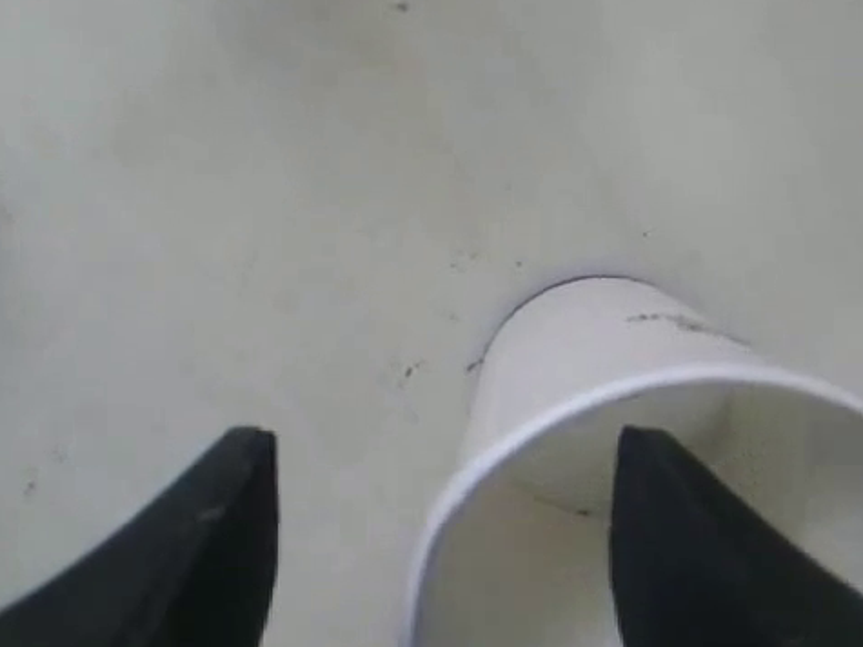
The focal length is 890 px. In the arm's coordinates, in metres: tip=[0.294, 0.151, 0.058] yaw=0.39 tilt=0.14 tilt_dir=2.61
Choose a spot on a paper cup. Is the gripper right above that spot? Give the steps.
Paper cup: pixel (565, 355)
Going straight down, the gripper lands at: (449, 490)
Offset right in the picture ≈ 0.015 m
Offset up in the picture ≈ 0.015 m
Picture right, in the arm's axes = (cos(yaw), sin(yaw)) = (cos(0.39), sin(0.39)) = (0.925, 0.380)
Picture up, in the arm's axes = (-sin(yaw), cos(yaw)) = (-0.380, 0.925)
Move = offset right * picture right + offset up * picture up = 0.015 * (0.925, 0.380) + 0.015 * (-0.380, 0.925) = (0.008, 0.020) m
Goal = tip + move = (0.294, 0.151) + (0.008, 0.020) = (0.302, 0.171) m
Length of the move = sqrt(0.008^2 + 0.020^2) = 0.022 m
Lined up (within 0.02 m)? 0.022 >= 0.02, so no
